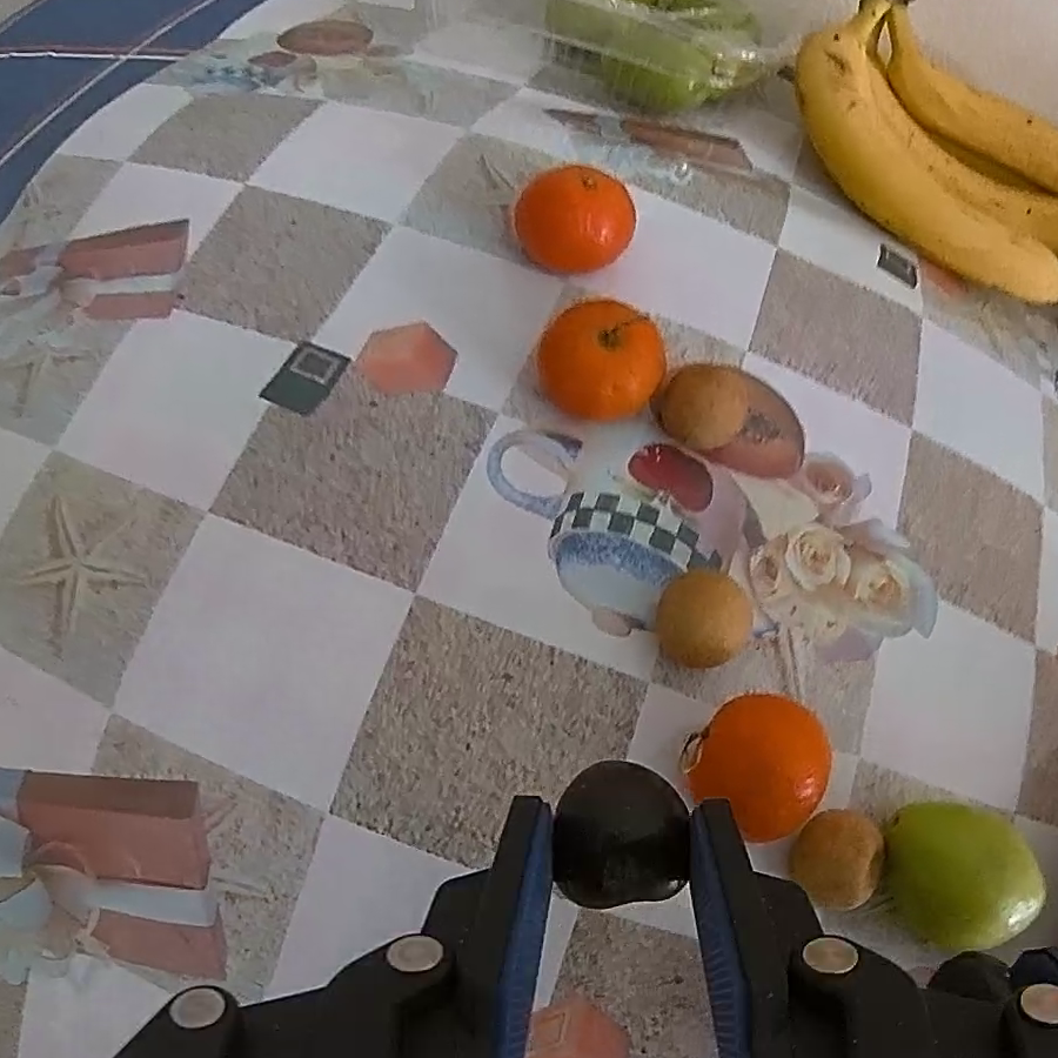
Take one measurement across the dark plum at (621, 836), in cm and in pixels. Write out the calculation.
Physical span ≈ 2.6 cm
Edge pixels: (620, 906), (623, 760)
Apparent span = sqrt((623 - 620)^2 + (906 - 760)^2) = 146 px
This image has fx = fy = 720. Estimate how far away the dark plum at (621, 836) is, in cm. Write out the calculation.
Depth = focal length * physical span / apparent span = 720 * 2.6 / 146 = 12.8 cm
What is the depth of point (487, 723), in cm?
18.0
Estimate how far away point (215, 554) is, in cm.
17.6
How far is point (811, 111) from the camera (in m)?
0.253
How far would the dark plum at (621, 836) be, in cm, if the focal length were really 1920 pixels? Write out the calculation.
Depth = focal length * physical span / apparent span = 1920 * 2.6 / 146 = 34.2 cm
